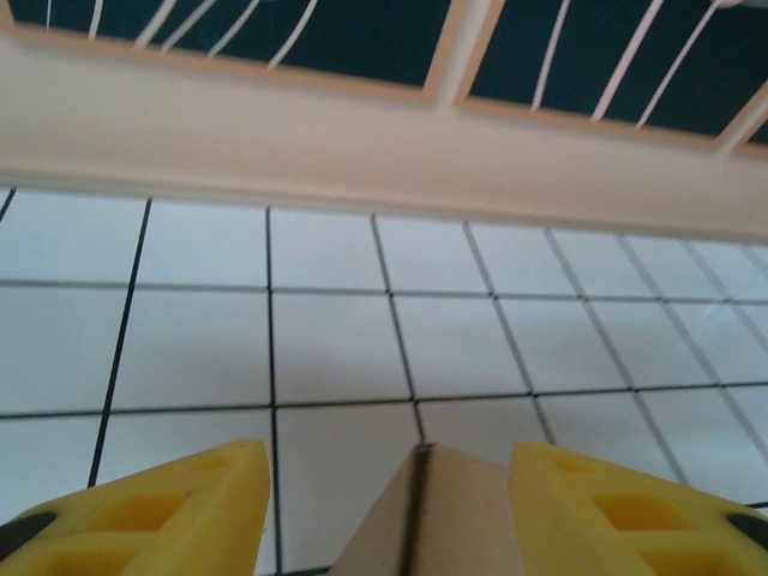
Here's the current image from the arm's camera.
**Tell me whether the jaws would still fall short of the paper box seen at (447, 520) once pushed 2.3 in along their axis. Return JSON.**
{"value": false}

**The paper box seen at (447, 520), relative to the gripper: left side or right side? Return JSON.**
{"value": "right"}

